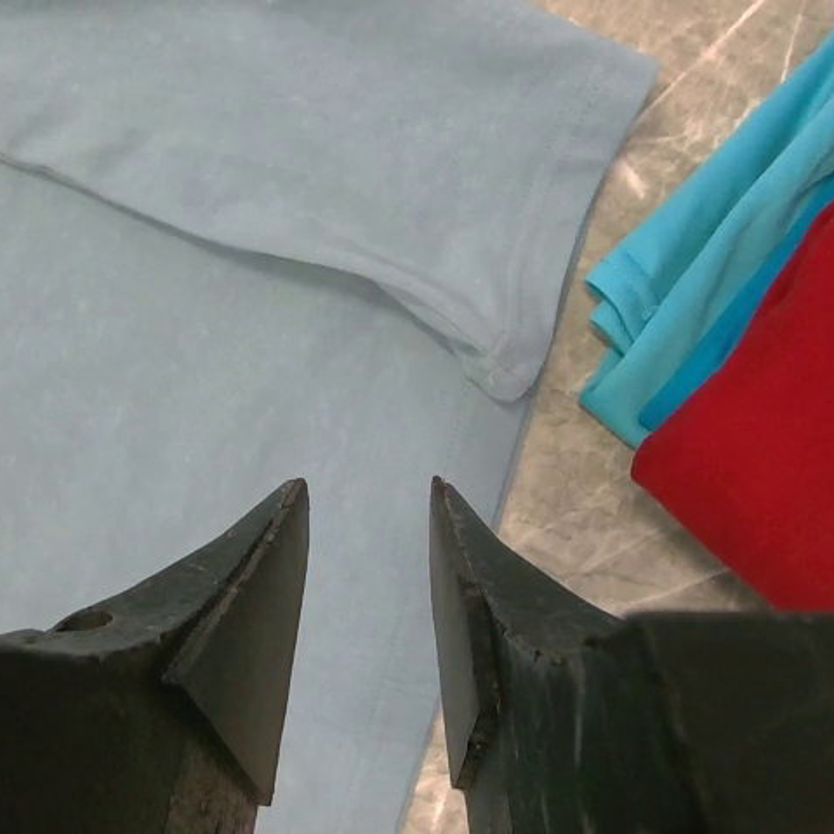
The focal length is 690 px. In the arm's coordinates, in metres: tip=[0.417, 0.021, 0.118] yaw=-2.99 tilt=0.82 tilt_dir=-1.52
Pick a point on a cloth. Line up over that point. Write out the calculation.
Cloth: pixel (680, 268)
Where the gripper would land: (349, 447)
Offset right in the picture: about 0.118 m
Offset up in the picture: about 0.065 m
Picture right, in the arm's axes = (cos(yaw), sin(yaw)) = (cos(-2.99), sin(-2.99)) = (-0.989, -0.151)
Picture up, in the arm's axes = (-sin(yaw), cos(yaw)) = (0.151, -0.989)
Move = offset right * picture right + offset up * picture up = 0.118 * (-0.989, -0.151) + 0.065 * (0.151, -0.989) = (-0.107, -0.082) m
New position = tip + move = (0.417, 0.021) + (-0.107, -0.082) = (0.310, -0.061) m
Length of the move = sqrt((-0.107)^2 + (-0.082)^2) = 0.135 m
Lined up before the move (within 0.02 m)? 0.135 >= 0.02, so no
